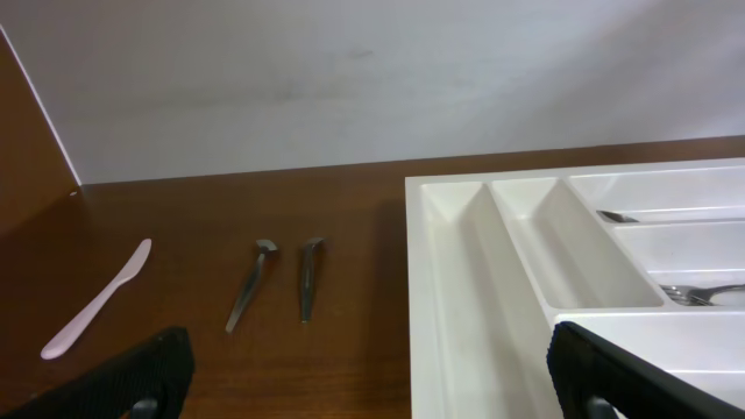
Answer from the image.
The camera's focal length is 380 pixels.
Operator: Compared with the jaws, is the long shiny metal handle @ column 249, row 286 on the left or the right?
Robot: Left.
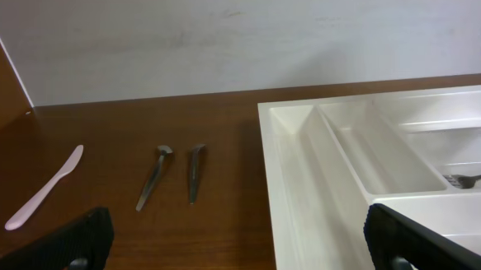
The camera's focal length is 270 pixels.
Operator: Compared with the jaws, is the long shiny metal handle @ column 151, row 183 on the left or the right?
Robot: Left.
